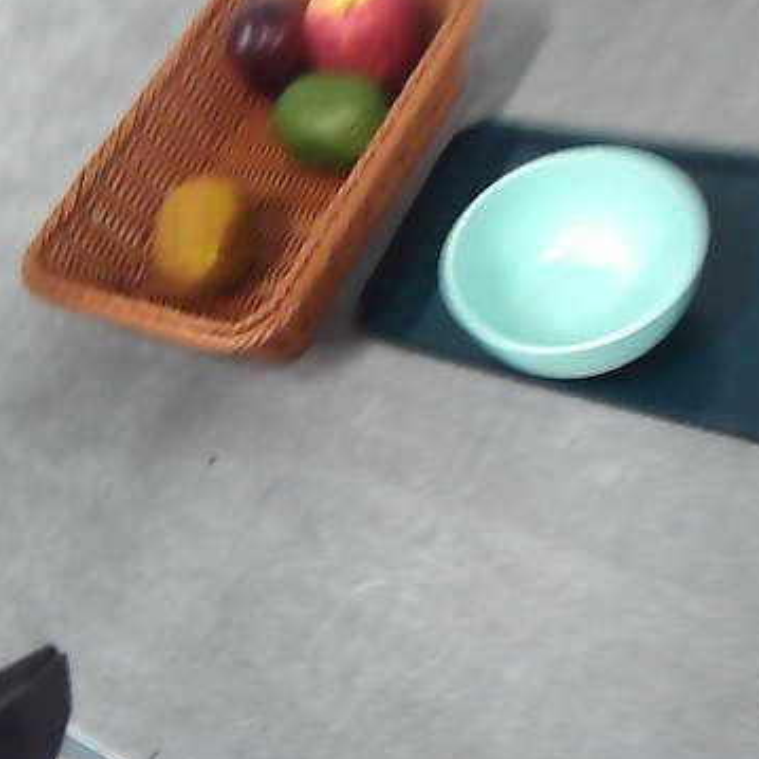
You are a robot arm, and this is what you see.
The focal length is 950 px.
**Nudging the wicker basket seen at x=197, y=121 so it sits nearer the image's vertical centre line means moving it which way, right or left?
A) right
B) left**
A) right

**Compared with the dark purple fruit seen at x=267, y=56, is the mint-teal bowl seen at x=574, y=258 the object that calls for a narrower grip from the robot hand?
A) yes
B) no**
B) no

